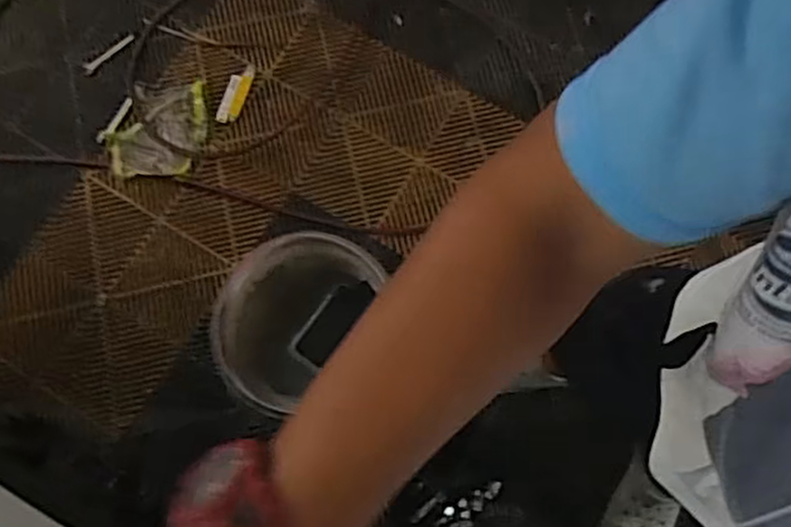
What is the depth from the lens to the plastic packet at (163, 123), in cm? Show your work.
Edge pixels: (106, 139), (208, 138)
Actual span across the line of sight: about 21.9 cm
Apparent span = sqrt((208 - 106)^2 + (139 - 138)^2) = 102 px
Focal length: about 710 px
Depth = focal length * actual span / apparent span = 710 * 21.9 / 102 = 152.4 cm
